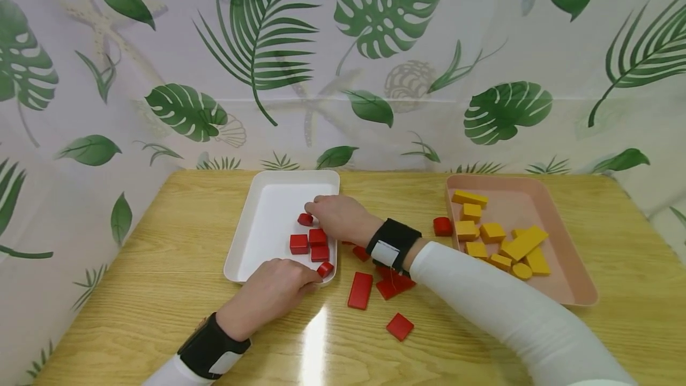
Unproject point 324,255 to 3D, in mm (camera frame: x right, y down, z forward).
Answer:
(-17, 125, 496)

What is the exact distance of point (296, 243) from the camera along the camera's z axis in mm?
499

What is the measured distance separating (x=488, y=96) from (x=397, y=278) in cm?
37.6

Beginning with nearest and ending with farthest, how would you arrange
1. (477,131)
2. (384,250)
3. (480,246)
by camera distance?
(384,250), (480,246), (477,131)

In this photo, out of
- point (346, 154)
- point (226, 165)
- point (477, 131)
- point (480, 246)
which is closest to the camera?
point (480, 246)

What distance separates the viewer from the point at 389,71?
44.7 centimetres

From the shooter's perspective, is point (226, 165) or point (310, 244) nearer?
point (310, 244)

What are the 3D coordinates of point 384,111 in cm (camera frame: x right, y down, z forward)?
(9.3, -16.4, 50.5)

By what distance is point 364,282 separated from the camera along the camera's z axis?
46.0cm

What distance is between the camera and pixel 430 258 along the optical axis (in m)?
0.34

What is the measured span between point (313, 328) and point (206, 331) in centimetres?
16.1

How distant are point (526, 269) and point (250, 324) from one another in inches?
17.07

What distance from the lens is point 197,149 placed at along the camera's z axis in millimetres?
631

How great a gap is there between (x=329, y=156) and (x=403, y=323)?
0.38 meters

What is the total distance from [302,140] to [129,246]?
1.361 feet

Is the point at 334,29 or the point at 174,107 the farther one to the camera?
the point at 174,107

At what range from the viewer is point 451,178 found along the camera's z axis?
567 millimetres

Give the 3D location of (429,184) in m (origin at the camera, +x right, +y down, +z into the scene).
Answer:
(0.210, -0.020, 0.611)

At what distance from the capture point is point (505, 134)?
1.755ft

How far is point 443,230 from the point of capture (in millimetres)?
512

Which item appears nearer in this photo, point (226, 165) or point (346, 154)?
point (346, 154)

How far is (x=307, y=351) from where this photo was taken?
1.329 feet

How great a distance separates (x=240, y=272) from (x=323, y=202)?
21.1cm
